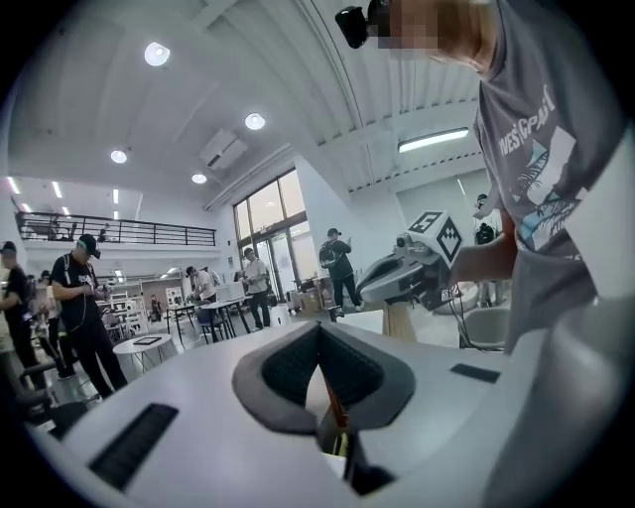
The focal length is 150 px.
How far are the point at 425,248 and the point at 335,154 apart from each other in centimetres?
226.5

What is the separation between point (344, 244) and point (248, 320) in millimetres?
2925

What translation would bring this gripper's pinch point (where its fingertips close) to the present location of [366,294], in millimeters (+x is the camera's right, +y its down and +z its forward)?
(57, 2, 77)

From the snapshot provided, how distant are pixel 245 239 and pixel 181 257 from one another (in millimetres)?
2521

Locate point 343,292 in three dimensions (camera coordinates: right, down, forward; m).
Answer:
(0.526, 0.793, 2.846)

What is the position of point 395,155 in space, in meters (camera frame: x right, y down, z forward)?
(1.432, -1.766, 2.274)

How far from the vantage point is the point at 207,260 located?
5.600 meters

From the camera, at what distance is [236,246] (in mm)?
5454

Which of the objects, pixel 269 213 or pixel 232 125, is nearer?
pixel 232 125

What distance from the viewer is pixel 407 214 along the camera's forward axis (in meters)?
3.136

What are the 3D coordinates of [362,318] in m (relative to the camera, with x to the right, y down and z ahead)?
(0.367, 0.542, 1.117)

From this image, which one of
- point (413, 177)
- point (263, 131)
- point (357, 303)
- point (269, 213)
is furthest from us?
point (269, 213)

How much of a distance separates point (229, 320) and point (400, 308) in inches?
124.88

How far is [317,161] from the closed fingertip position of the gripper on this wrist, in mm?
2212

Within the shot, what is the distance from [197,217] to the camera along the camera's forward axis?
527.1cm

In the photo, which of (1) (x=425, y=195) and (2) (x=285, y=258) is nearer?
(1) (x=425, y=195)

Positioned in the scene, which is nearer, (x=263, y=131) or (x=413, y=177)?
(x=413, y=177)

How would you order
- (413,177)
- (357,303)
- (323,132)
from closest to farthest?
(323,132)
(357,303)
(413,177)

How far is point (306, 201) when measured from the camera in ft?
13.476

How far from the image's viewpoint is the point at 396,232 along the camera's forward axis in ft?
10.541

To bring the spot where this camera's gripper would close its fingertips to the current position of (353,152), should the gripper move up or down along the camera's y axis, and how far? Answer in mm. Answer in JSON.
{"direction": "up", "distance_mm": 1635}

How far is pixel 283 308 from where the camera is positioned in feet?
13.437

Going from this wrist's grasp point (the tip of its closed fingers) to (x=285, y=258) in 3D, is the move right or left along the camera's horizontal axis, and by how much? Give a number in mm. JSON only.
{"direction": "left", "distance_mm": 1033}

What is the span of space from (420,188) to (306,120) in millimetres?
3076

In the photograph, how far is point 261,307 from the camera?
101.90 inches

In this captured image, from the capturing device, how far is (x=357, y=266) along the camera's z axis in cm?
355.5

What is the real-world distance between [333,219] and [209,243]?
17.578 feet
